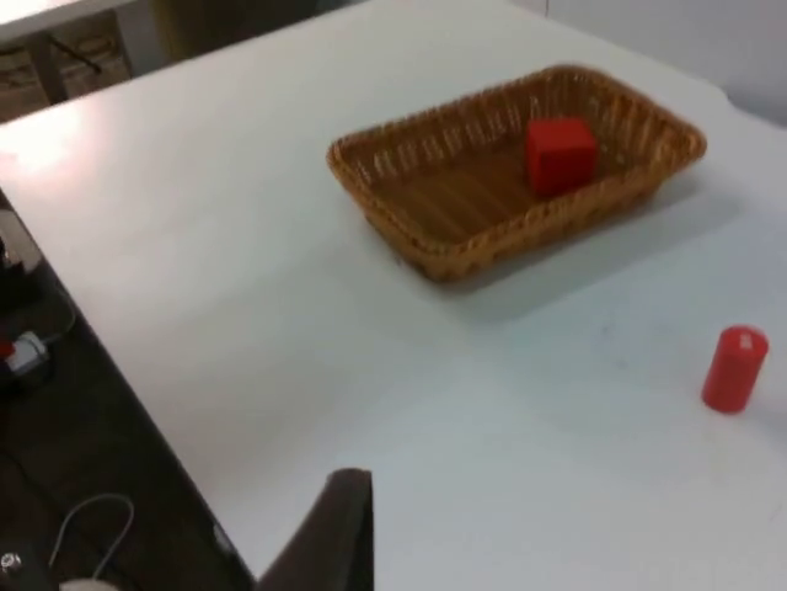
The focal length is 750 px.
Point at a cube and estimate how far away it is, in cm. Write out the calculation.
Position in the image: (561, 154)
Edge pixels: (526, 158), (597, 158)
Span in pixels = 597 - 526 = 71 px
Real span ≈ 6.0 cm
Distance = focal length × real span / span in pixels = 750 × 6.0 / 71 = 63.4 cm
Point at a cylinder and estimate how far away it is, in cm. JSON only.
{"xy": [734, 367], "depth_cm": 47.3}
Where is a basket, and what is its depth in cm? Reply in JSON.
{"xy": [406, 197], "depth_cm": 69.0}
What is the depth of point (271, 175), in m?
0.75
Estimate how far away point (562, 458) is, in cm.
48.3
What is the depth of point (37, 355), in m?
1.60
